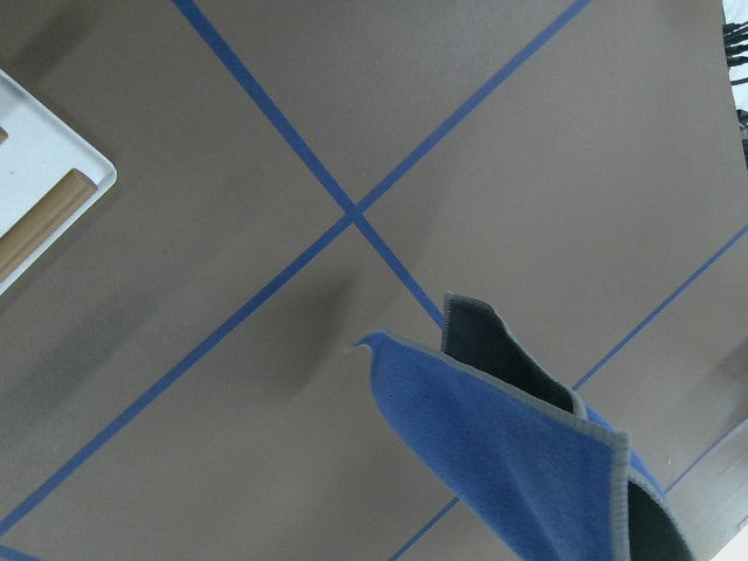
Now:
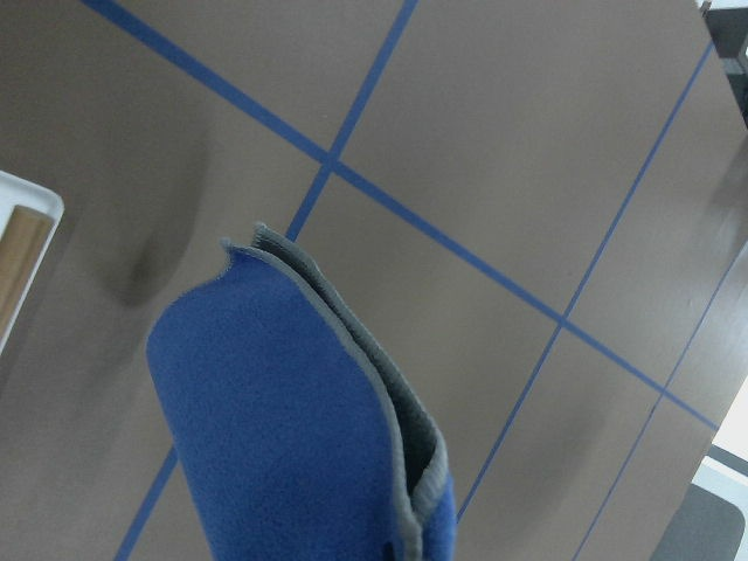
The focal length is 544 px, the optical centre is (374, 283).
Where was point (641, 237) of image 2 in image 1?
[632, 378]
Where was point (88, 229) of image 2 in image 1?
[126, 203]
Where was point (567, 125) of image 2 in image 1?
[583, 252]
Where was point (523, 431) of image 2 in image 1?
[461, 523]
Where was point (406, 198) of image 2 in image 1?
[410, 266]
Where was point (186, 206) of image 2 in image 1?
[214, 210]
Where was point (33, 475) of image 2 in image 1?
[3, 390]
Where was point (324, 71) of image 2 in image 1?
[370, 139]
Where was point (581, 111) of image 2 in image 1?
[601, 244]
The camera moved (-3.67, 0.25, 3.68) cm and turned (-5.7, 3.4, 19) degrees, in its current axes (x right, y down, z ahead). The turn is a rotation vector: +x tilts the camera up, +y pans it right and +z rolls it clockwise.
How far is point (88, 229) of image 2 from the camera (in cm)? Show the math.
Match in image 1: (126, 203)
Lens distortion: small
Without the rotation = (126, 203) rotated by (5.7, -3.4, -19) degrees = (61, 240)
Parallax in x = 61 - 88 = -27 px
Pixels from centre = 61 - 374 = -313 px
Depth = (focal length * move right - pixels from centre * move ahead) / parallax = (544 * (-3.67) - (-313) * 3.68) / (-27) = (-1996.48 - (-1151.84)) / (-27) = -844.64 / (-27) = 31.3 cm
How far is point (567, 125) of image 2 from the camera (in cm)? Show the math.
Match in image 1: (583, 252)
Lens distortion: small
Without the rotation = (583, 252) rotated by (5.7, -3.4, -19) degrees = (520, 138)
Parallax in x = 520 - 567 = -47 px
Pixels from centre = 520 - 374 = 146 px
Depth = (focal length * move right - pixels from centre * move ahead) / parallax = (544 * (-3.67) - 146 * 3.68) / (-47) = (-1996.48 - 537.28) / (-47) = -2533.76 / (-47) = 53.9 cm
